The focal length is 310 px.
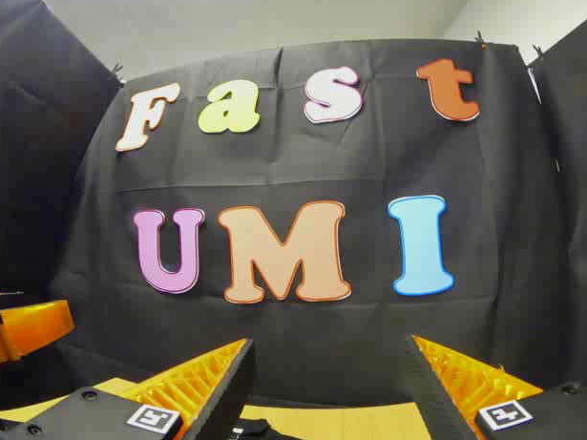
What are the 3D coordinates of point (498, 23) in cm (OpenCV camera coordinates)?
(106.3, -122.8, 110.1)

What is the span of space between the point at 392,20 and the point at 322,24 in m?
0.51

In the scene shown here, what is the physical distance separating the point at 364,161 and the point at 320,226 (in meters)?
0.25

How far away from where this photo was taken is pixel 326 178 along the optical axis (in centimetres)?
88.3

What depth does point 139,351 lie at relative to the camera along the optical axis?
87.6 cm

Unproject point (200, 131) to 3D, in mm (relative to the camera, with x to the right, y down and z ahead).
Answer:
(-324, -348, 1021)

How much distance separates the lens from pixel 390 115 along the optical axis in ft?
2.90

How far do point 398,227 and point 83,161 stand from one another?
1210mm

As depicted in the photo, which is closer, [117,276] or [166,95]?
[117,276]

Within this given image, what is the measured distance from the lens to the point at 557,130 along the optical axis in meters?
0.72

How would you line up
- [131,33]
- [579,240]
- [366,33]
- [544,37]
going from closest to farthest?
1. [579,240]
2. [544,37]
3. [131,33]
4. [366,33]

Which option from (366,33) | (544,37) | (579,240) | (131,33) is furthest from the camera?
(366,33)

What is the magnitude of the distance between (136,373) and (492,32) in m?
2.41

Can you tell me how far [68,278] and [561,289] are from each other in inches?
67.91

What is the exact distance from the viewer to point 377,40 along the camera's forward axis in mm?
974

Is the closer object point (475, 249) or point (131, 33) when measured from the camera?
point (475, 249)

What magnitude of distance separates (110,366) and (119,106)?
3.928 ft

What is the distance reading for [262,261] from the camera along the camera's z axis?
867mm

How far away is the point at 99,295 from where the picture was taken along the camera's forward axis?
957 mm

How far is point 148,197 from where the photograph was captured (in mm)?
1000

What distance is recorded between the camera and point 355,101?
0.93 m

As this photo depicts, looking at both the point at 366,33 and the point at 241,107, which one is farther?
the point at 366,33

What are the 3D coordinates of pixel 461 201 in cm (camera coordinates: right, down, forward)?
(45.9, -6.0, 77.5)
